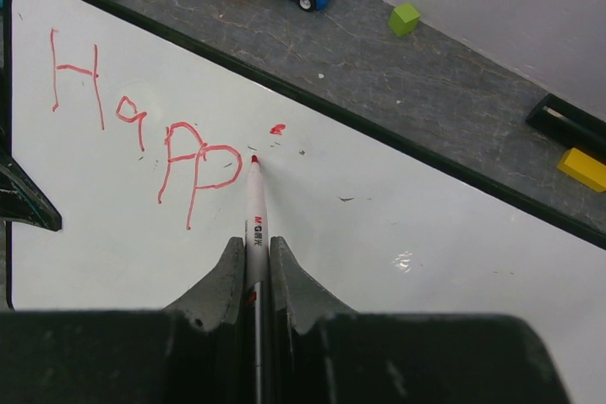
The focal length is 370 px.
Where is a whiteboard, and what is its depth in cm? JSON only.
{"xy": [411, 242], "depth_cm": 17.6}
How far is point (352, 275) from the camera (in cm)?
19.3
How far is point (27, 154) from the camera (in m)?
0.245
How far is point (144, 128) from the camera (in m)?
0.205
